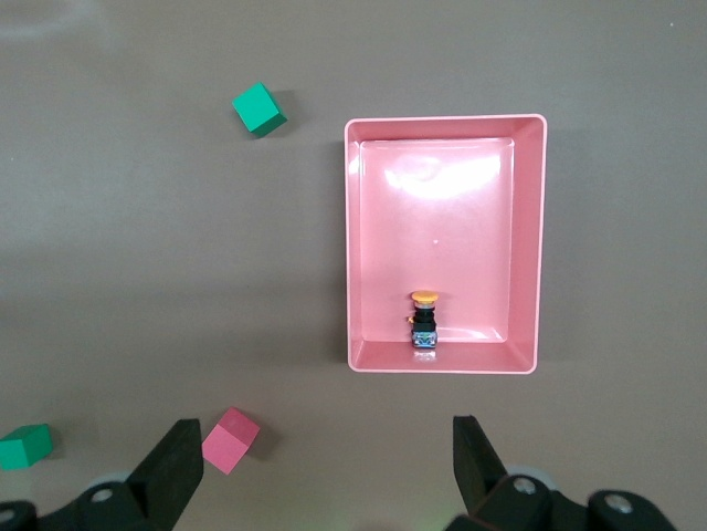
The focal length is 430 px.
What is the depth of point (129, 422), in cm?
71.5
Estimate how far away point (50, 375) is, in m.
0.715
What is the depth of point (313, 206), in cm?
63.6
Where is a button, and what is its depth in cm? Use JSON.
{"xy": [423, 320], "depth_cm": 61.7}
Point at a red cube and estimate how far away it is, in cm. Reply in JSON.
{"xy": [230, 439], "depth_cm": 64.1}
